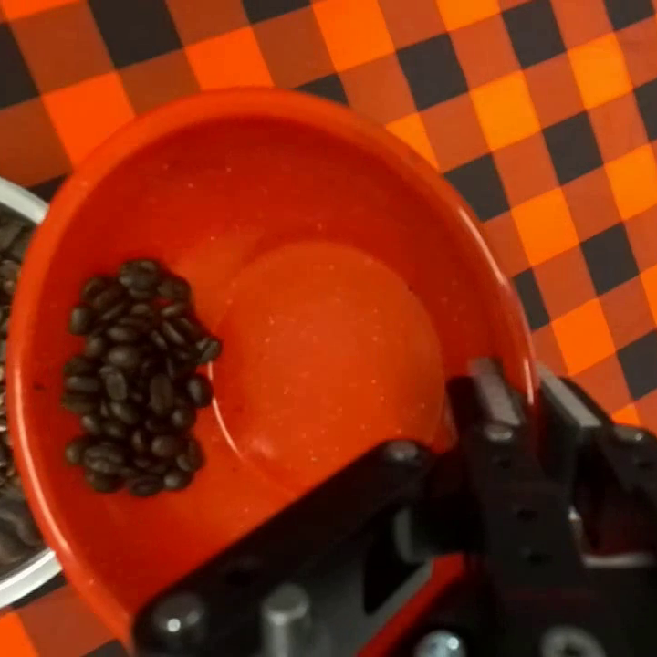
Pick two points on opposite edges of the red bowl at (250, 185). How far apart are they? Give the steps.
Physical span ≈ 13.6 cm
Edges: (13, 447), (453, 191)
Span in the image = √((453 - 13)² + (447 - 191)²) = 509 px
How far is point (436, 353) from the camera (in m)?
0.205
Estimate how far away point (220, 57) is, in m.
0.380
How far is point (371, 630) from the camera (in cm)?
10.9
